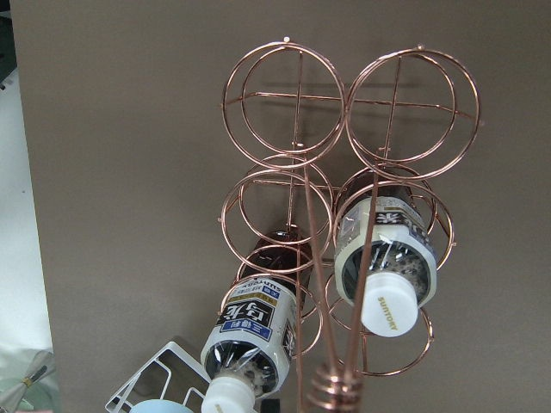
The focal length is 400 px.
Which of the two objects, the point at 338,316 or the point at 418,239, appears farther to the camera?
the point at 338,316

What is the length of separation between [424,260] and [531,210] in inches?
8.79

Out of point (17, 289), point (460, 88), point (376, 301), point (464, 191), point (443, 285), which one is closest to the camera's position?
point (376, 301)

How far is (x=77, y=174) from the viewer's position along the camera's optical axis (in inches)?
16.81

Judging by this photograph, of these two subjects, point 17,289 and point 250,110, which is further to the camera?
point 17,289

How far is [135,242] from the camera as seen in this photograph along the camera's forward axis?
0.444 meters

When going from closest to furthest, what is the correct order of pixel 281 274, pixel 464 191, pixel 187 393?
1. pixel 281 274
2. pixel 464 191
3. pixel 187 393

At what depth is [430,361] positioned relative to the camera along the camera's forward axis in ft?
1.498

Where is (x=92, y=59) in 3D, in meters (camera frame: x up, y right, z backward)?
(0.146, -0.180, -0.392)

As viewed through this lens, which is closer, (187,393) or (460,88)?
(460,88)

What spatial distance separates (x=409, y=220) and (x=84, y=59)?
340 mm

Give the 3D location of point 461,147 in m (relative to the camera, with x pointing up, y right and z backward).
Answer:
(0.059, 0.179, -0.387)

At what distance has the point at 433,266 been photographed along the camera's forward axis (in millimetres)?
252

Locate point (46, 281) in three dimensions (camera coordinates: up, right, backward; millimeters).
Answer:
(-86, -270, -469)

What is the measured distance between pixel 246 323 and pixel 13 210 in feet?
1.464

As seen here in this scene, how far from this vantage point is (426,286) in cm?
25.2

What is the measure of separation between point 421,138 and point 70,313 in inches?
17.39

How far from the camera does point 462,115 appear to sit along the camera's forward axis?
1.231ft

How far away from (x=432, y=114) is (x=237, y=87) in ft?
0.618

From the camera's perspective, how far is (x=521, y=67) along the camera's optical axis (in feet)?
1.190

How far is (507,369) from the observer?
0.451m

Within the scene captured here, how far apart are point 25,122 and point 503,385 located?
600mm

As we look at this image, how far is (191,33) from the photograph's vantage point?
14.87 inches
